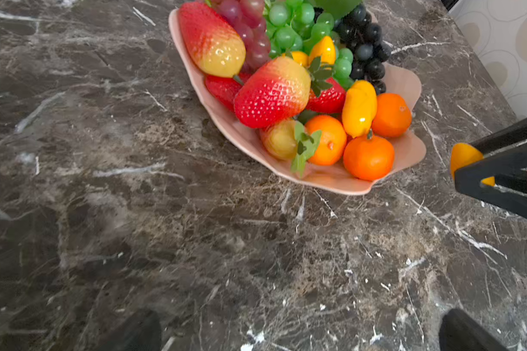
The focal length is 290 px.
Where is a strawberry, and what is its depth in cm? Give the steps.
Location: (215, 47)
Edges: (191, 57), (226, 22)
Size in the image = sqrt((226 - 191)**2 + (57 - 22)**2) = 49 px
Real size ~ 3.6 cm
Distance from the camera = focal length * real size / size in the image = 290 * 3.6 / 49 = 21.3 cm
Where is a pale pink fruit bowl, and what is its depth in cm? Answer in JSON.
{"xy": [412, 156], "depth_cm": 26.3}
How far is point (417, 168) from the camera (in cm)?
36.4
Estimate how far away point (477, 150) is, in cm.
20.1
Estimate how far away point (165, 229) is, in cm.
21.2
